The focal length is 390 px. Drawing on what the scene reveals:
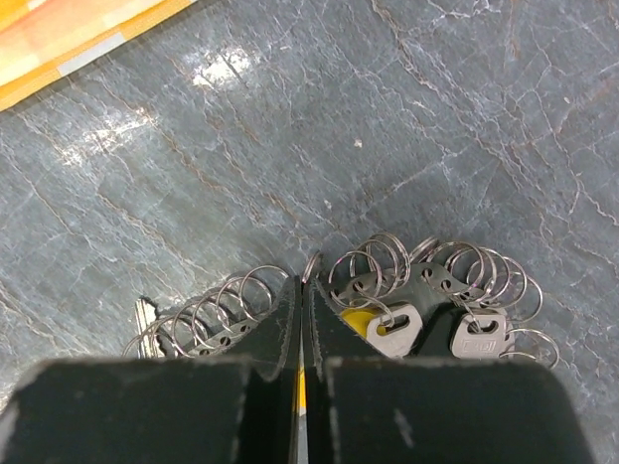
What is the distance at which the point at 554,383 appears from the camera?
3.3 centimetres

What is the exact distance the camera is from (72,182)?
0.15 m

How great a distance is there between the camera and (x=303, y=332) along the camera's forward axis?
96 mm

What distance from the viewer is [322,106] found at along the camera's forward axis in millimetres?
146

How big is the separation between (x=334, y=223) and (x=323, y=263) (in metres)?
0.02

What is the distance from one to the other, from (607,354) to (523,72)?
0.421 ft

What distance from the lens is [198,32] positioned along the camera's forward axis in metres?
0.14

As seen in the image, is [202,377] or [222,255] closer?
[202,377]

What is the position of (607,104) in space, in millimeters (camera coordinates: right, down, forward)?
(116, -50, 150)

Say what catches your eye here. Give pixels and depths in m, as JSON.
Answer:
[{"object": "keys", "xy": [389, 326], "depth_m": 0.154}]

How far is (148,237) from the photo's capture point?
0.501ft

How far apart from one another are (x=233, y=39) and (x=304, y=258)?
0.09 m

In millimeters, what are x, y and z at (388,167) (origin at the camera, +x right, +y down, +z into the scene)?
(31, -25, 151)

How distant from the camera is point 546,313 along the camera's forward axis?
0.545 feet

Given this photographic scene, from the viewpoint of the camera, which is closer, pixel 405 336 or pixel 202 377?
pixel 202 377

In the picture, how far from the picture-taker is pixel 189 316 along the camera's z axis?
0.524 feet
